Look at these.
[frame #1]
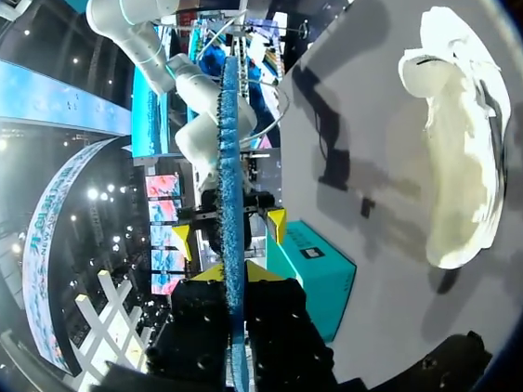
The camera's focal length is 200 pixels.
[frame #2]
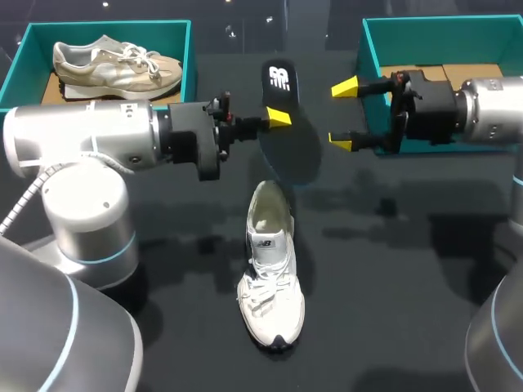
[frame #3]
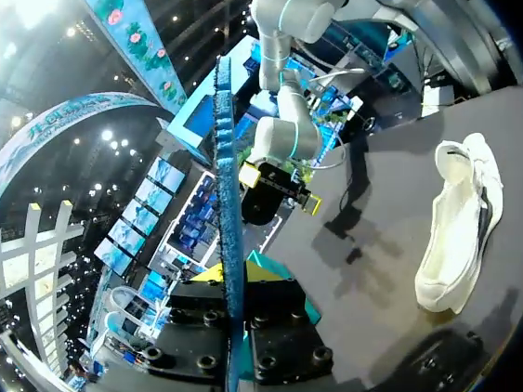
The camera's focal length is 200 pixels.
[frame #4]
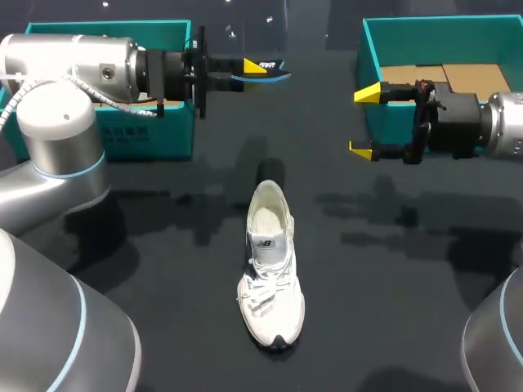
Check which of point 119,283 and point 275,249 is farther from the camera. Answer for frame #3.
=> point 119,283
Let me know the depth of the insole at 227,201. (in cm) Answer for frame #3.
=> 6.9 cm
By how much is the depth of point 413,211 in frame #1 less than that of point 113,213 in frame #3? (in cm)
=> 540.4 cm
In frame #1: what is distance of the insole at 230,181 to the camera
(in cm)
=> 7.1 cm
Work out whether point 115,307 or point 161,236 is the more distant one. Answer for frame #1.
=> point 161,236
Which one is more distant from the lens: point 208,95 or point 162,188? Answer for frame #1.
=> point 162,188
